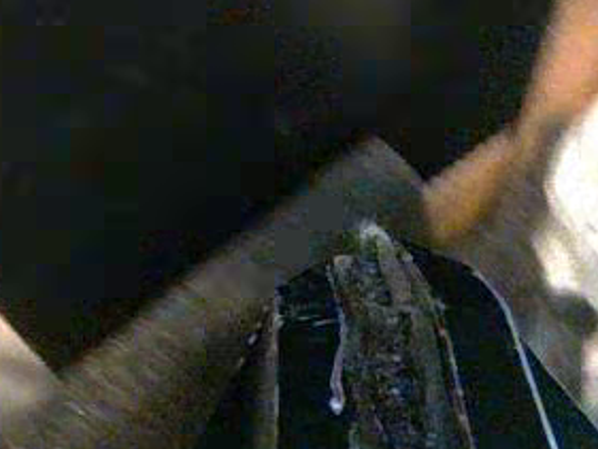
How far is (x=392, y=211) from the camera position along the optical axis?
0.945 feet

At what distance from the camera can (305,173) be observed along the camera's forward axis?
34.6 cm

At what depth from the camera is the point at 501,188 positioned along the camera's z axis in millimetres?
353

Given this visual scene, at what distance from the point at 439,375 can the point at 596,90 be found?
0.941 feet

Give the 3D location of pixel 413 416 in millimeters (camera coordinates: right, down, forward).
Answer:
(9, 15, 70)

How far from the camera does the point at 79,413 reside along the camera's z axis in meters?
0.264

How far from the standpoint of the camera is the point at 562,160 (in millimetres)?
347

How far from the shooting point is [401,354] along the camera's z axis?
0.076 meters

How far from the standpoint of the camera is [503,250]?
0.350 metres

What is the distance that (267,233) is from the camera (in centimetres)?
28.0

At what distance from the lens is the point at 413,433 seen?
6.8 cm

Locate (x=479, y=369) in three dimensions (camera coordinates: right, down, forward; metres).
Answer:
(0.015, 0.012, 0.074)

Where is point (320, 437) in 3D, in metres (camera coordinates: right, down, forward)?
(0.002, 0.016, 0.068)
